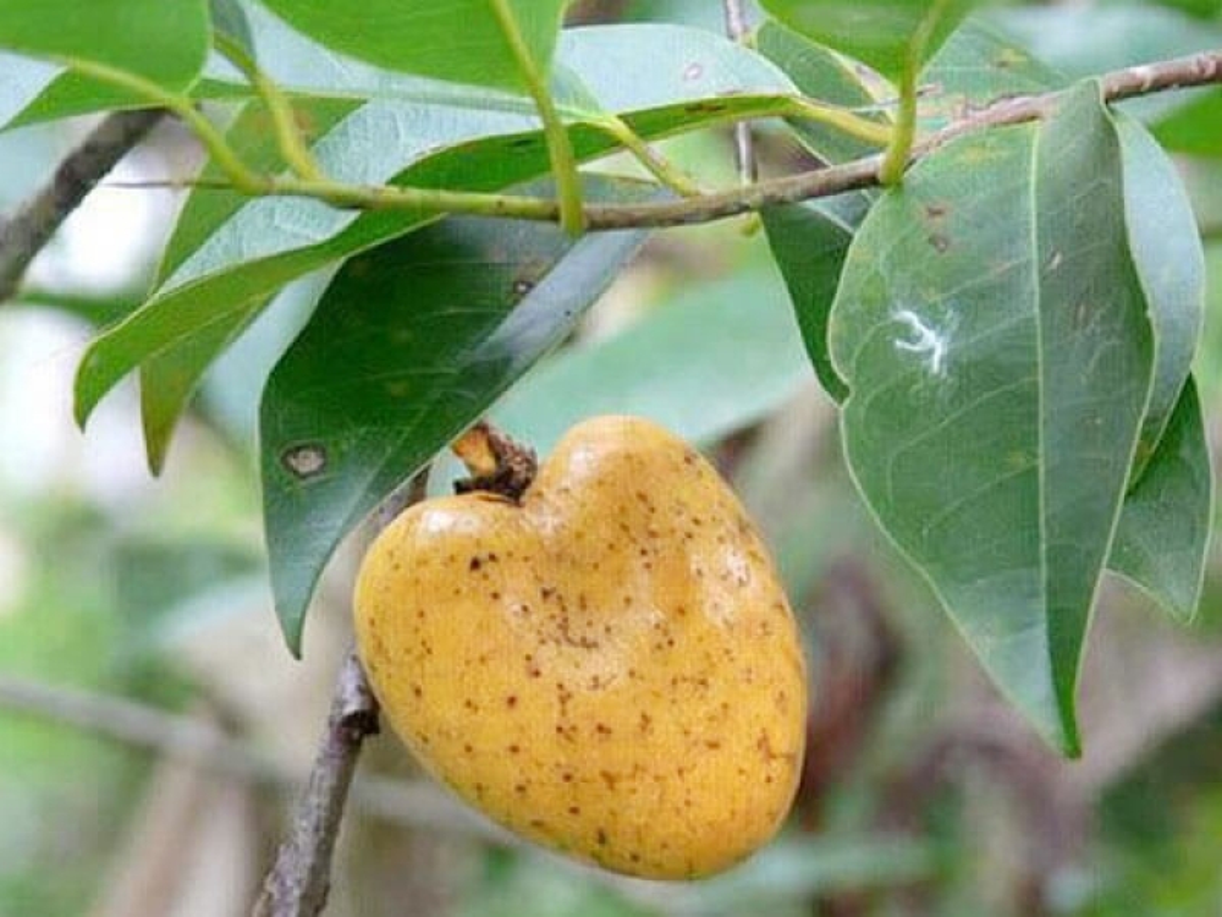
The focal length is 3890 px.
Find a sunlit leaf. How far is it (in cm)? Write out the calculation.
Position in the image: (1001, 387)
Endpoints: (996, 130), (1056, 745)
Span in the image = sqrt((1056 - 996)^2 + (745 - 130)^2) = 618 px
Physical span: about 9.3 cm
Depth = focal length * physical span / span in the image = 3890 * 9.3 / 618 = 58.5 cm
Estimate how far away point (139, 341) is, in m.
0.63
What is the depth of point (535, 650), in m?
0.60
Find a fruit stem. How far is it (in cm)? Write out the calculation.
Position in the image: (494, 462)
Endpoints: (454, 440), (530, 482)
Span in the image = sqrt((530 - 454)^2 + (482 - 440)^2) = 87 px
Physical span: about 1.4 cm
Depth = focal length * physical span / span in the image = 3890 * 1.4 / 87 = 62.6 cm
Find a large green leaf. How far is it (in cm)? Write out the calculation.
Position in the image: (376, 156)
Endpoints: (83, 364), (724, 40)
Span in the image = sqrt((724 - 83)^2 + (364 - 40)^2) = 718 px
Physical span: about 12.0 cm
Depth = focal length * physical span / span in the image = 3890 * 12.0 / 718 = 65.0 cm
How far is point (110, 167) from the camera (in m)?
0.72
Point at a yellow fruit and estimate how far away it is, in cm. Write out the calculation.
Position in the image: (594, 656)
Endpoints: (420, 505), (782, 816)
Span in the image = sqrt((782 - 420)^2 + (816 - 505)^2) = 477 px
Physical span: about 7.5 cm
Depth = focal length * physical span / span in the image = 3890 * 7.5 / 477 = 61.2 cm
